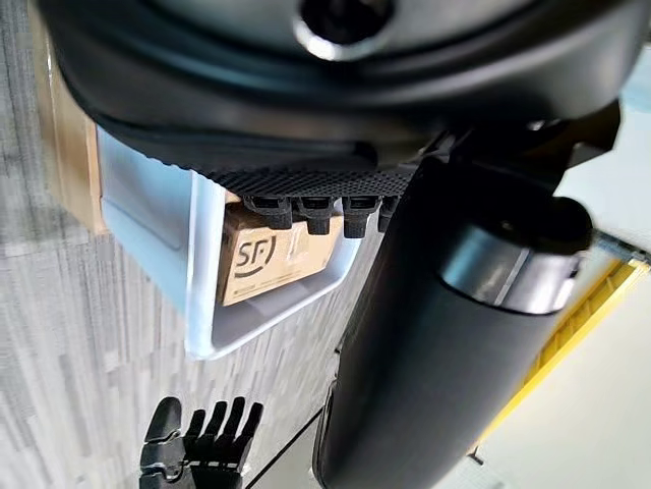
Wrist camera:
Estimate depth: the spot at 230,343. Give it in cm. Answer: Looks like 44.8cm.
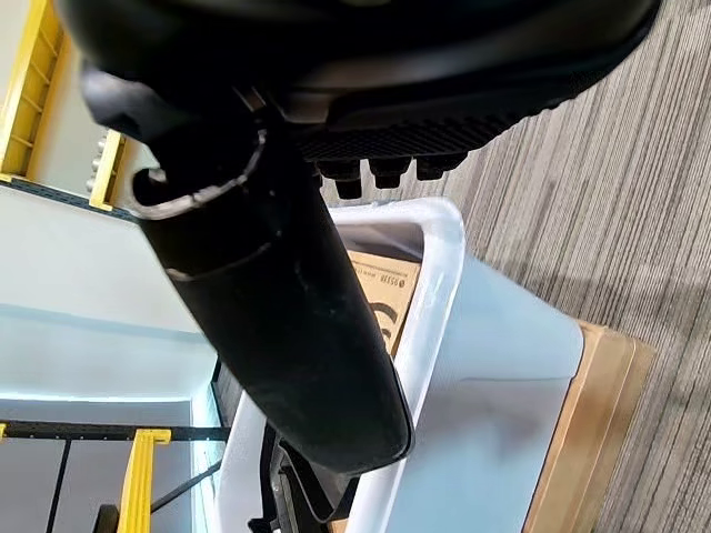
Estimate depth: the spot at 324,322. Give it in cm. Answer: Looks like 6.1cm.
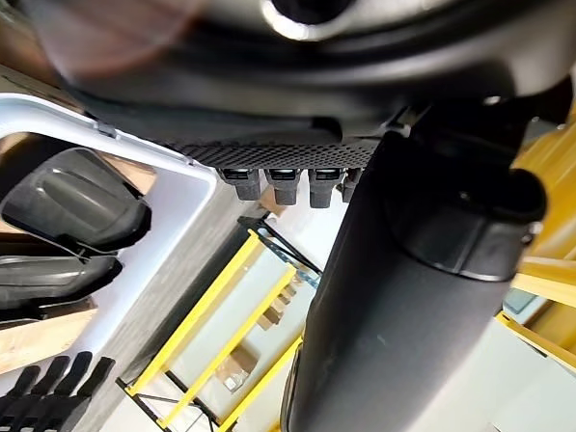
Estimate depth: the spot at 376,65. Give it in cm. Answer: Looks like 4.3cm.
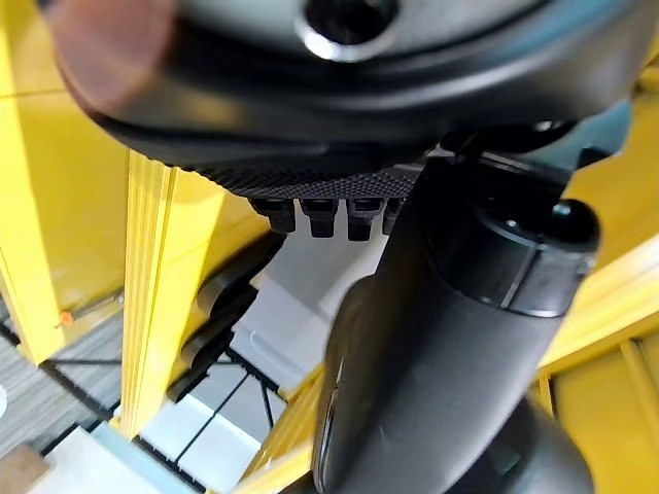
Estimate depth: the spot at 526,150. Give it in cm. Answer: Looks like 5.3cm.
